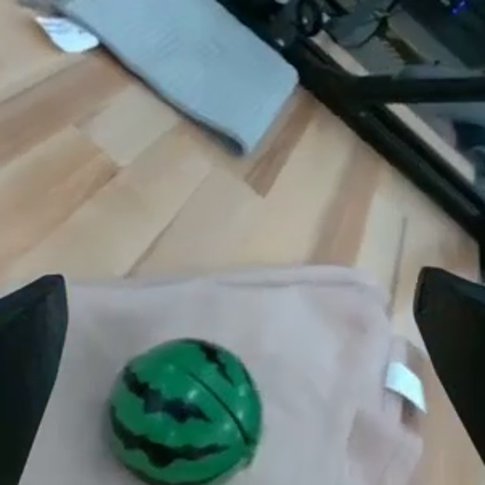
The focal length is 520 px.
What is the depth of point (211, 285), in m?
0.292
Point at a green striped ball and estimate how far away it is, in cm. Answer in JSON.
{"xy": [183, 402], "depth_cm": 18.9}
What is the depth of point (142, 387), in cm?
19.5
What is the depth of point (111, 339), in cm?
23.7
